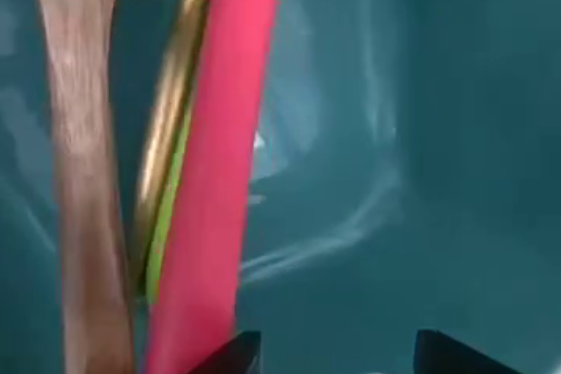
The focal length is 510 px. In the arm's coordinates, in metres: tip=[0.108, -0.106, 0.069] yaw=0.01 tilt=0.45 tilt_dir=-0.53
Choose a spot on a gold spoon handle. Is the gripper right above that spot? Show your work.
Gold spoon handle: at (177, 87)
Where the gripper would land: (229, 197)
Offset right in the image ≈ -0.021 m
Offset up in the image ≈ 0.047 m
Image right, in the arm's axes = (cos(yaw), sin(yaw)) = (cos(0.01), sin(0.01)) = (1.000, 0.010)
Image up, in the arm's axes = (-sin(yaw), cos(yaw)) = (-0.010, 1.000)
Move = offset right × image right + offset up × image up = -0.021 × (1.000, 0.010) + 0.047 × (-0.010, 1.000) = (-0.021, 0.047) m
Goal = tip + move = (0.108, -0.106) + (-0.021, 0.047) = (0.087, -0.059) m
Distance to move = √((-0.021)² + 0.047²) = 0.051 m
Lined up (within 0.02 m)? 0.051 ≥ 0.02, so no
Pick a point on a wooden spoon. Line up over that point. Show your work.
Wooden spoon: at (89, 199)
Where the gripper would land: (229, 197)
Offset right in the image ≈ -0.043 m
Offset up in the image ≈ 0.032 m
Image right, in the arm's axes = (cos(yaw), sin(yaw)) = (cos(0.01), sin(0.01)) = (1.000, 0.010)
Image up, in the arm's axes = (-sin(yaw), cos(yaw)) = (-0.010, 1.000)
Move = offset right × image right + offset up × image up = -0.043 × (1.000, 0.010) + 0.032 × (-0.010, 1.000) = (-0.043, 0.032) m
Goal = tip + move = (0.108, -0.106) + (-0.043, 0.032) = (0.065, -0.074) m
Distance to move = √((-0.043)² + 0.032²) = 0.054 m
Lined up before the move (within 0.02 m)? 0.054 ≥ 0.02, so no
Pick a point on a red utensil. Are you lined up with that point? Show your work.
Red utensil: at (215, 166)
Where the gripper would land: (229, 197)
Offset right in the image ≈ -0.021 m
Offset up in the image ≈ 0.040 m
Image right, in the arm's axes = (cos(yaw), sin(yaw)) = (cos(0.01), sin(0.01)) = (1.000, 0.010)
Image up, in the arm's axes = (-sin(yaw), cos(yaw)) = (-0.010, 1.000)
Move = offset right × image right + offset up × image up = -0.021 × (1.000, 0.010) + 0.040 × (-0.010, 1.000) = (-0.021, 0.040) m
Goal = tip + move = (0.108, -0.106) + (-0.021, 0.040) = (0.087, -0.066) m
Distance to move = √((-0.021)² + 0.040²) = 0.045 m
Lined up (within 0.02 m)? 0.045 ≥ 0.02, so no
